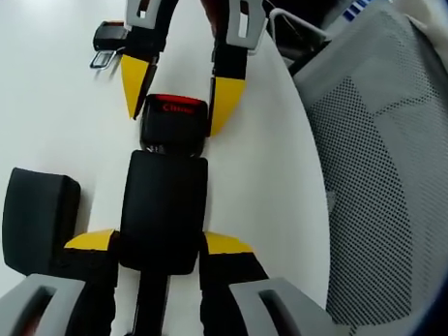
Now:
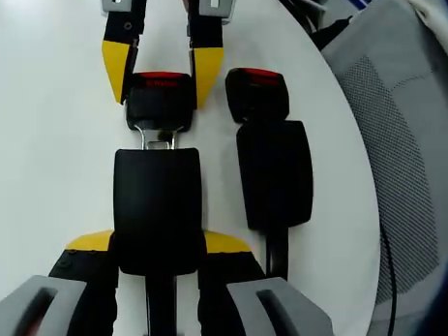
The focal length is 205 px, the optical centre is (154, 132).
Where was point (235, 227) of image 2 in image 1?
hidden
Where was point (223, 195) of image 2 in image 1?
[107, 217]
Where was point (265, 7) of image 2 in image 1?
hidden
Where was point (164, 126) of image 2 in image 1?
moved
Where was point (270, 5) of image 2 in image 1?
hidden
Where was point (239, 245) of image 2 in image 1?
on the gripper
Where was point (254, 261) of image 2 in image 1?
on the gripper
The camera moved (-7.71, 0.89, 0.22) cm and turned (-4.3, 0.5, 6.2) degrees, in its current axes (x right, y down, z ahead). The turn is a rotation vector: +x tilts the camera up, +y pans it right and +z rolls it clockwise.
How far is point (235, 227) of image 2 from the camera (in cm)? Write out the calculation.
Match in image 1: hidden, so can't triangulate
Estimated depth ≈ 12.5 cm
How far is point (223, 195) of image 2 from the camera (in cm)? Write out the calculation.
Match in image 1: (107, 217)
Lens distortion: too large to triangulate
Estimated depth ≈ 13.6 cm
